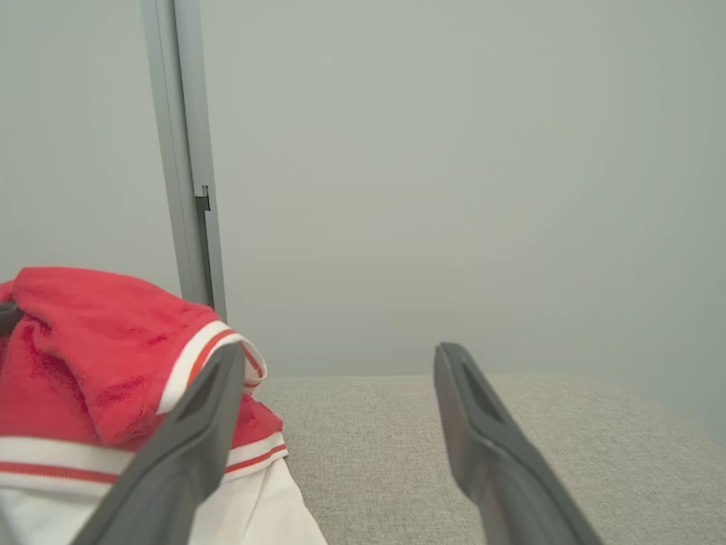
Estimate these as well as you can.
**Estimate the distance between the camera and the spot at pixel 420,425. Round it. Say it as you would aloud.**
Fourteen inches.

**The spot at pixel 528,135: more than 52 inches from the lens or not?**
No.

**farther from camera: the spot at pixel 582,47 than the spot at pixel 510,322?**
No.

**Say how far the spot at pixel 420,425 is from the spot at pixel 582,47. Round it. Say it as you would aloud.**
Twenty-one inches.

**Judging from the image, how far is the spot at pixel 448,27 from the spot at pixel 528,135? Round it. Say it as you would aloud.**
Seven inches.

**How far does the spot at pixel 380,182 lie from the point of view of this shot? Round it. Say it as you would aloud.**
Twenty-six inches.

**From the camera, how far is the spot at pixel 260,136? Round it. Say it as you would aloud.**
Twenty-five inches.

